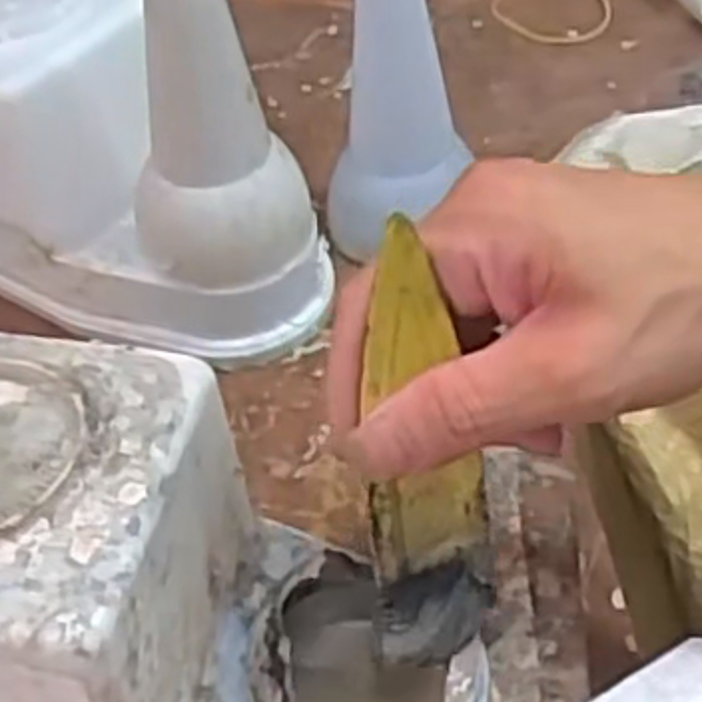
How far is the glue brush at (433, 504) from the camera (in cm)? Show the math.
Edge pixels: (404, 215), (433, 664)
Actual span across the line of sight ≈ 11.6 cm
Span in the image = √((433 − 404)² + (664 − 215)²) = 450 px
Focal length ≈ 1190 px
Distance from the camera = focal length × actual span / span in the image = 1190 × 11.6 / 450 = 30.7 cm
